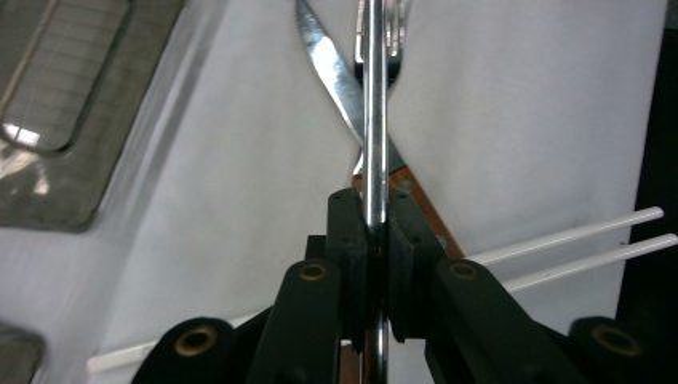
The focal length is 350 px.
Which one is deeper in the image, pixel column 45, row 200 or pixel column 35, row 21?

pixel column 45, row 200

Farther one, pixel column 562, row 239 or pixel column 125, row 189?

pixel column 125, row 189

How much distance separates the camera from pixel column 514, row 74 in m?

0.169

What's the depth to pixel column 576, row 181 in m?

0.156

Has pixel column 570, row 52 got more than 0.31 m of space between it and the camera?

No.

